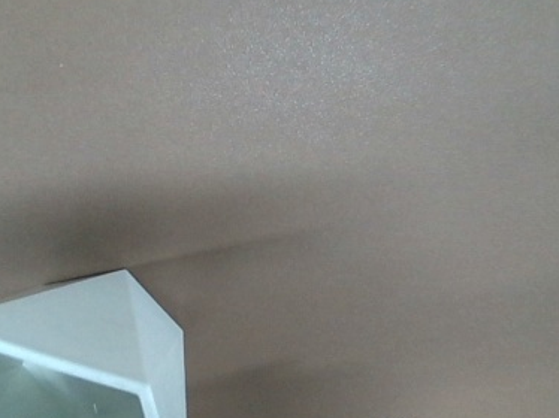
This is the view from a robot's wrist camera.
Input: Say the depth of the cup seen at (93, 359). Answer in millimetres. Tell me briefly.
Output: About 140mm.
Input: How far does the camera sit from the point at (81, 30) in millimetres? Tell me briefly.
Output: Somewhere near 199mm.
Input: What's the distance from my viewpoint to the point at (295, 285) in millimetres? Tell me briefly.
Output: The point at (295, 285) sits about 216mm away.
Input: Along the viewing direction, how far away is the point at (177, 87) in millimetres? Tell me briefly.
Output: I'd estimate 204mm.
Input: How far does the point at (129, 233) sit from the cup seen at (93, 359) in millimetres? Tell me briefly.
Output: 75mm or so.
